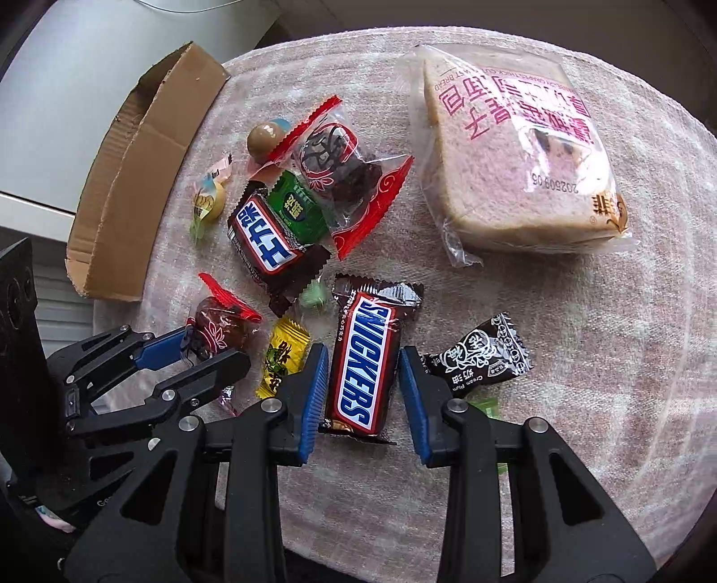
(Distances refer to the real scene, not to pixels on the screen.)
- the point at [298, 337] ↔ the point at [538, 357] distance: 11.6 centimetres
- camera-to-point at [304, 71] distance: 16.8 centimetres
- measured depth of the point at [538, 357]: 10.4 centimetres
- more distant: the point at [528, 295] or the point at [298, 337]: The point at [298, 337]
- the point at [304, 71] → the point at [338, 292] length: 18.0 centimetres
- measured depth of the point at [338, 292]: 12.7 centimetres
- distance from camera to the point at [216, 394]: 11.3 centimetres
